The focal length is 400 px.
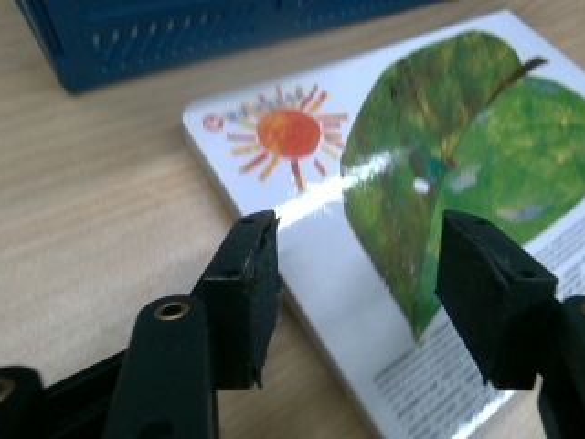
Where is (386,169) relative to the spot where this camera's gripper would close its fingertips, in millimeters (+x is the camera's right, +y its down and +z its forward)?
(12, -23, 10)

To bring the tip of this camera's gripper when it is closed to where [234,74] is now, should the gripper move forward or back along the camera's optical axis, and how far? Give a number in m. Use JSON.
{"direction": "forward", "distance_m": 0.054}

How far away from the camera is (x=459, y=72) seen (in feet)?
0.538

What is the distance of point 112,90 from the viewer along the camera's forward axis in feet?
0.496

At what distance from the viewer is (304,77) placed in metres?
0.151

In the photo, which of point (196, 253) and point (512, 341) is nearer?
point (512, 341)

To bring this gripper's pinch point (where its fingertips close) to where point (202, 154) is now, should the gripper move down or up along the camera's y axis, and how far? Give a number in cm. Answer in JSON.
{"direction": "up", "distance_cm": 2.8}

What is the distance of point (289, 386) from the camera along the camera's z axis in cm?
10.7

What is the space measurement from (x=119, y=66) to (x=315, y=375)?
126 mm

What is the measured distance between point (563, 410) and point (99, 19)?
158 mm

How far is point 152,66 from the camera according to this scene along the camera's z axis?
0.508 ft

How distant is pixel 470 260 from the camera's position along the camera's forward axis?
7.8 cm

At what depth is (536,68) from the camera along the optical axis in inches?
6.86

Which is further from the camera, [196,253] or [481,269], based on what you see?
[196,253]

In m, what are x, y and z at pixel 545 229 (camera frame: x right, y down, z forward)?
(0.081, 0.003, 0.121)

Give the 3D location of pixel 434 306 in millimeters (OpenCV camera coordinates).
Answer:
(35, 21, 95)

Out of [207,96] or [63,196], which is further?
[207,96]

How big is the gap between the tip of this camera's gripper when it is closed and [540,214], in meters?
0.066

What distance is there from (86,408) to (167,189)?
80mm

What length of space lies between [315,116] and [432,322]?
0.078 m

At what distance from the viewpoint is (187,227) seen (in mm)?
127

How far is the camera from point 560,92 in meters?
0.168

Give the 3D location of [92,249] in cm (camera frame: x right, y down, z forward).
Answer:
(-5.8, 0.9, 11.9)

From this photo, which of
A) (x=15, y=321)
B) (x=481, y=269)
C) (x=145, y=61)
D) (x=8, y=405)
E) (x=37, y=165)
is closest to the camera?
(x=8, y=405)

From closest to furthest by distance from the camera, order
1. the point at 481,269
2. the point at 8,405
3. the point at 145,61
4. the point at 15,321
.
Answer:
the point at 8,405 < the point at 481,269 < the point at 15,321 < the point at 145,61

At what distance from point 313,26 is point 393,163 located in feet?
0.313
